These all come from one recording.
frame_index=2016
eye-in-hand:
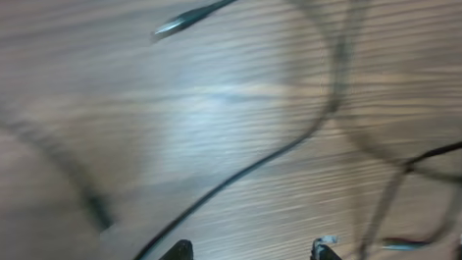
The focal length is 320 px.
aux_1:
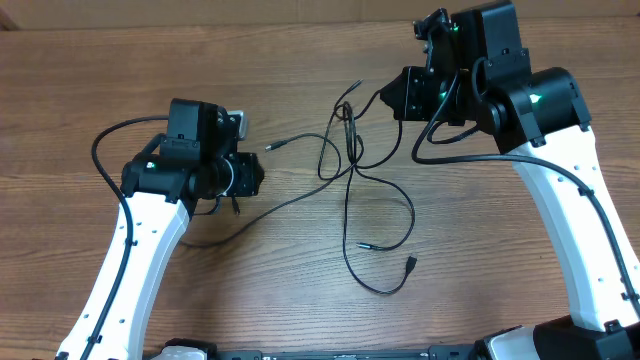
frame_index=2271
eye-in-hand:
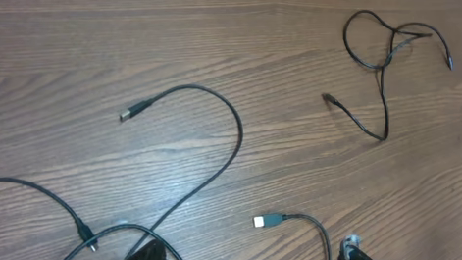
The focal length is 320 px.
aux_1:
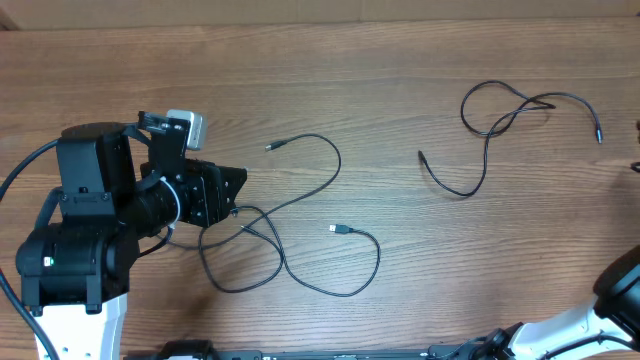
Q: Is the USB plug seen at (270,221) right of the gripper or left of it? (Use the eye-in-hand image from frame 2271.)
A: Right.
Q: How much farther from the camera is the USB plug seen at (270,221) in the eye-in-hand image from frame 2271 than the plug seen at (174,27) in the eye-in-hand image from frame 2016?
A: 18.7 centimeters.
